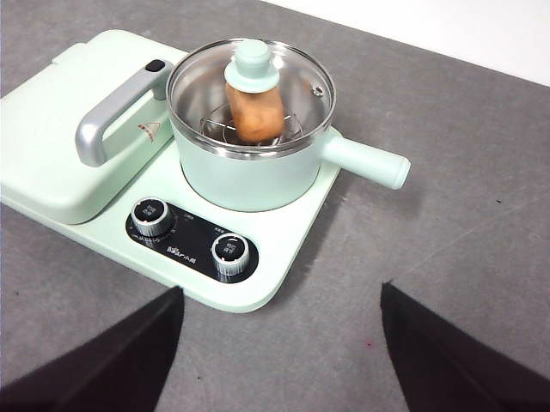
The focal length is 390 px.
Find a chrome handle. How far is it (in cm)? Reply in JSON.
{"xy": [113, 112], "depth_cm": 35.8}
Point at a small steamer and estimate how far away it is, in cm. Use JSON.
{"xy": [245, 176], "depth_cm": 34.2}
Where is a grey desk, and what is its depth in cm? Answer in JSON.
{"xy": [447, 215], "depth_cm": 46.9}
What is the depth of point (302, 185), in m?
0.389
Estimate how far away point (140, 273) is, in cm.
36.6
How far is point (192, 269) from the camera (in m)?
0.348
